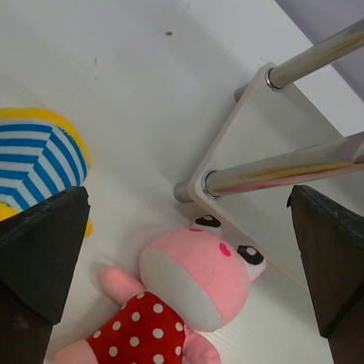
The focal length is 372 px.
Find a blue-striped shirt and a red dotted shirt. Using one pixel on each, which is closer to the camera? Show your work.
Blue-striped shirt: pixel (26, 157), depth ≈ 26.9 cm
Red dotted shirt: pixel (141, 336), depth ≈ 30.4 cm
Comparison: 26.9 < 30.4
Answer: blue-striped shirt
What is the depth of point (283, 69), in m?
0.420
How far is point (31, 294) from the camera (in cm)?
10.2
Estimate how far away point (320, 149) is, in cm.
25.0
